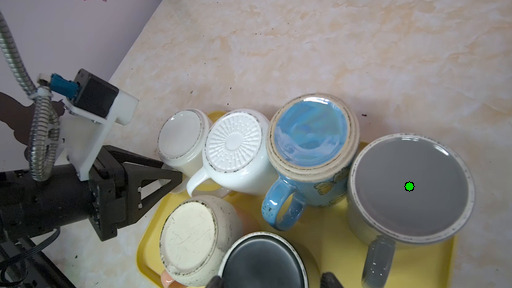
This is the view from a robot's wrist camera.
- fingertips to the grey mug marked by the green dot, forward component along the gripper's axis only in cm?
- 6.1 cm
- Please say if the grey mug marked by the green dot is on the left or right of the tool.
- right
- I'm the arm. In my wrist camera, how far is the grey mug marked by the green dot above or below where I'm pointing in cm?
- up: 1.1 cm
